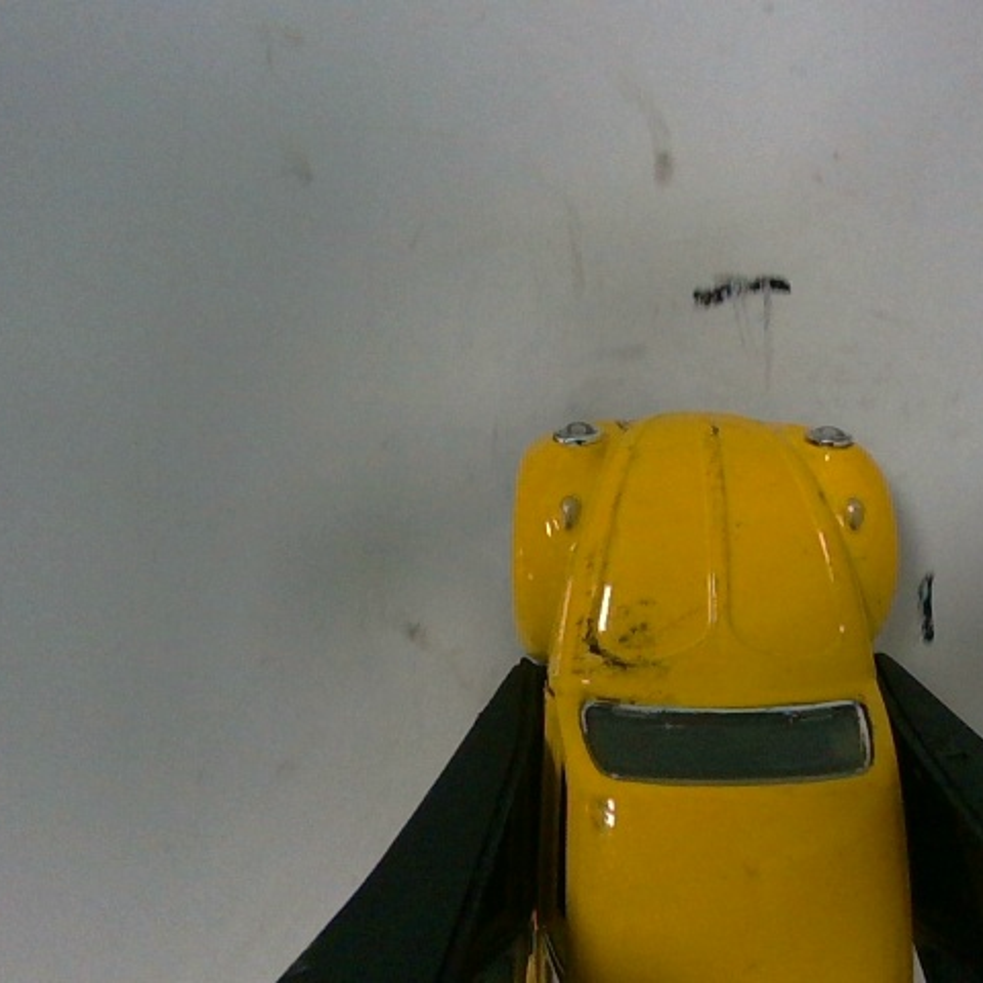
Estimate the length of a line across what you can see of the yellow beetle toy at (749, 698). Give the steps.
Physical size: about 3.5 cm
Opposite edges: (546, 706), (881, 694)
Size in pixels = sqrt((881 - 546)^2 + (706 - 694)^2) = 335 px
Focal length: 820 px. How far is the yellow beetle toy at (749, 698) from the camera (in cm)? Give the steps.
Distance = focal length * physical size / size in pixels = 820 * 3.5 / 335 = 8.6 cm
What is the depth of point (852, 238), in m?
0.123
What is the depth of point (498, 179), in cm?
11.9
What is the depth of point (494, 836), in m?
0.072
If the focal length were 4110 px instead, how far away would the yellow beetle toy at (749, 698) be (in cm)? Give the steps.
Distance = focal length * physical size / size in pixels = 4110 * 3.5 / 335 = 42.9 cm
